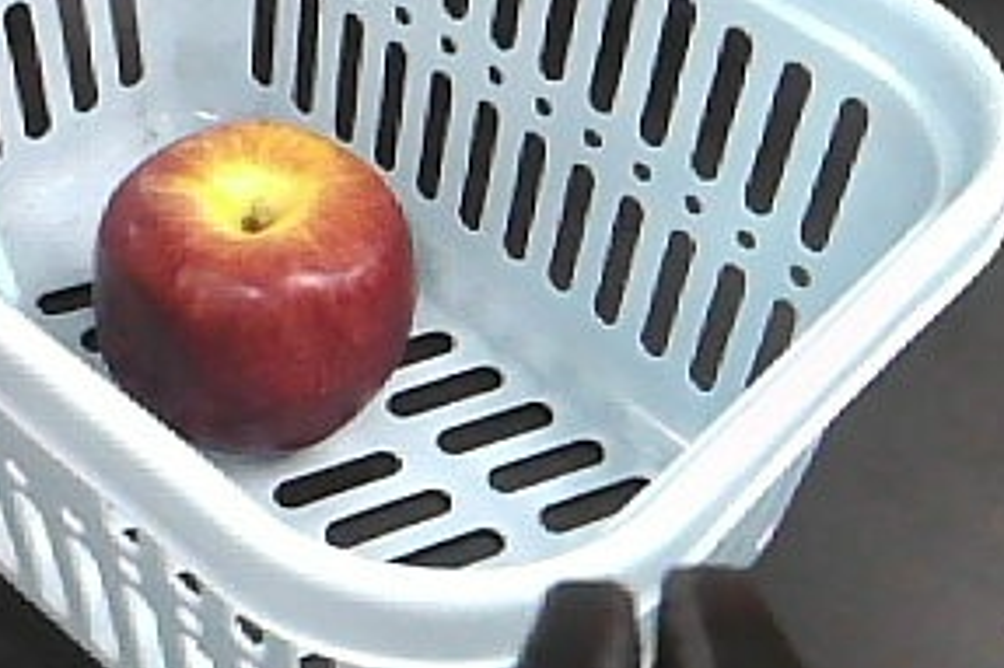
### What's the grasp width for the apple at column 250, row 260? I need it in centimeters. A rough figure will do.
7 cm

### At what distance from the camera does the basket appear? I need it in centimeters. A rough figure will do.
42 cm

